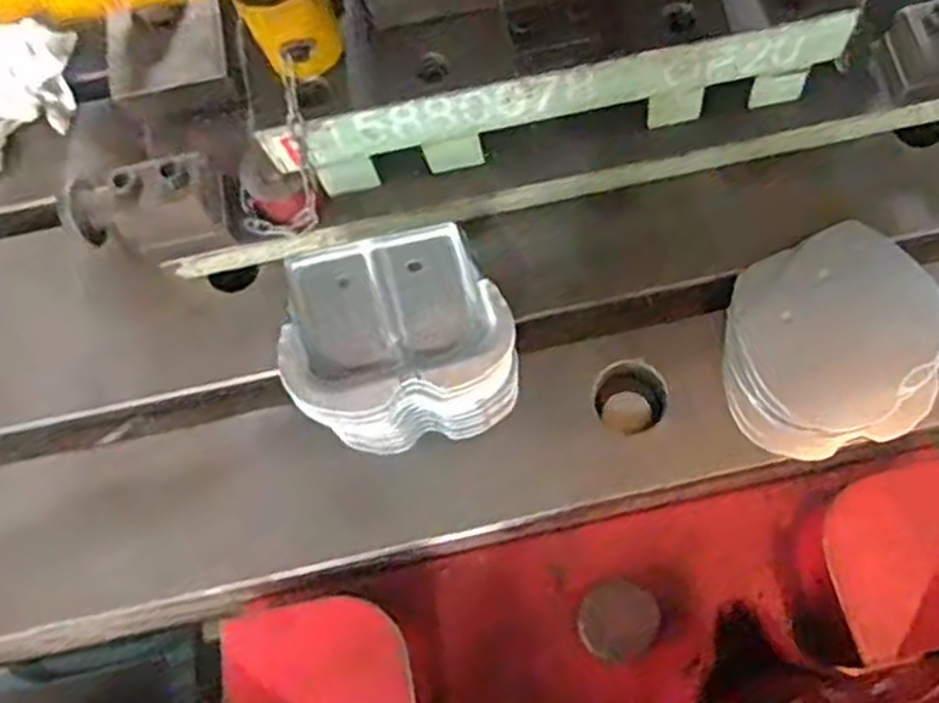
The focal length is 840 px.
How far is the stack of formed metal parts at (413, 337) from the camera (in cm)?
51.1
